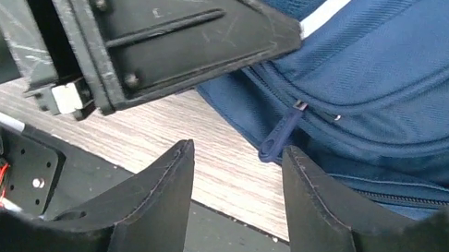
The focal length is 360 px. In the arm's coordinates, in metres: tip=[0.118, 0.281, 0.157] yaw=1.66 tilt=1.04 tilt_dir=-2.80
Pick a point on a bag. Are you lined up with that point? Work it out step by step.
Bag: pixel (390, 0)
Where the gripper would land if lowered straight down: (262, 154)
Error right in the picture ≈ 0.061 m
Error up in the picture ≈ 0.065 m
Picture right, in the arm's axes = (cos(yaw), sin(yaw)) = (cos(1.66), sin(1.66)) = (-0.089, 0.996)
Picture up, in the arm's axes = (-sin(yaw), cos(yaw)) = (-0.996, -0.089)
Move = error right × picture right + error up × picture up = 0.061 × (-0.089, 0.996) + 0.065 × (-0.996, -0.089) = (-0.070, 0.055) m
Goal = tip + move = (0.118, 0.281) + (-0.070, 0.055) = (0.048, 0.336) m
Length of the move = √((-0.070)² + 0.055²) = 0.089 m
Lined up (within 0.02 m)? 0.089 ≥ 0.02, so no
